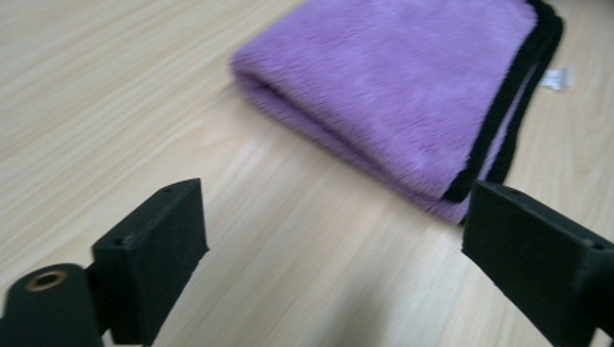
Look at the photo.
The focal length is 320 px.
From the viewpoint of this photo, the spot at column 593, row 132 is 19.5 centimetres away.
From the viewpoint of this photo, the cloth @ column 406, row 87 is 18.1 centimetres away.
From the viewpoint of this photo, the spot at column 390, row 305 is 13.5 centimetres away.
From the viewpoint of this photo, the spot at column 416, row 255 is 14.7 centimetres away.
